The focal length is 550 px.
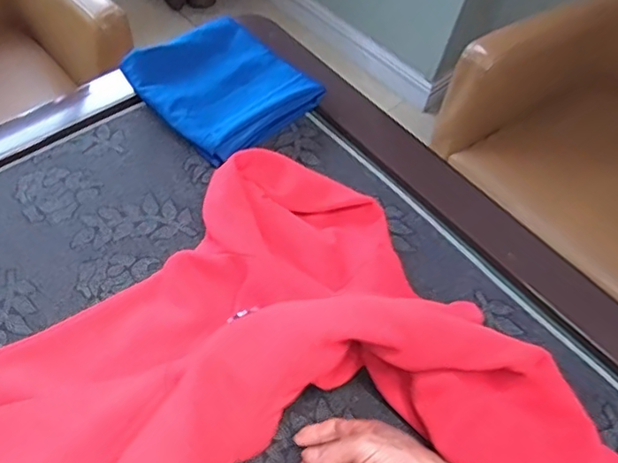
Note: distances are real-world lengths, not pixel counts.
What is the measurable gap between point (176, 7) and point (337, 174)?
147.4cm

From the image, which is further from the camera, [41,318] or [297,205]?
[297,205]

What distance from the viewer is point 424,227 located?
2.318 ft

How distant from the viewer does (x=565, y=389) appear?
0.539m

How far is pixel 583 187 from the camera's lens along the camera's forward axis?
1498 mm

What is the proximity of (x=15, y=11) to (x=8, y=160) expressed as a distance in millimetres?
665

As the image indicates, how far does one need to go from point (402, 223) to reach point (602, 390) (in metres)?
0.270

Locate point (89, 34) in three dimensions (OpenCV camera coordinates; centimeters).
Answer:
(-42.8, -38.1, 106.5)

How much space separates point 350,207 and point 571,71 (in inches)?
35.09

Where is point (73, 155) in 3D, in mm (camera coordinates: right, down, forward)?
(-308, -99, 696)

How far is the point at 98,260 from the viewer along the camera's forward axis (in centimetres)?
61.8

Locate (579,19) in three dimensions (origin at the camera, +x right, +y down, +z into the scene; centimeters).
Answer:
(51.9, -40.9, 126.2)

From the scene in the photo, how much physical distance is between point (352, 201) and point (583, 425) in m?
0.323

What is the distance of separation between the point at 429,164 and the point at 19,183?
0.525 metres

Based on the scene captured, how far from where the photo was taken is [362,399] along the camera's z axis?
22.03 inches

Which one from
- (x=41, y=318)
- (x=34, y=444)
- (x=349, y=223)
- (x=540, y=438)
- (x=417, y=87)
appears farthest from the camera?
(x=417, y=87)

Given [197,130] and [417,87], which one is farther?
[417,87]

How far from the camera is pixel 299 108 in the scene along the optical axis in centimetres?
76.8

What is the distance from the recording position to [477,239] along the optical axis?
0.694 metres

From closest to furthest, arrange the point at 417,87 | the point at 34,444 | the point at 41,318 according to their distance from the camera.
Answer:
the point at 34,444 < the point at 41,318 < the point at 417,87

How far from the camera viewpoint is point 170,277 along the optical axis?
59.4 cm

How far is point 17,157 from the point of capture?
685 mm

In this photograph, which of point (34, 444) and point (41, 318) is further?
point (41, 318)
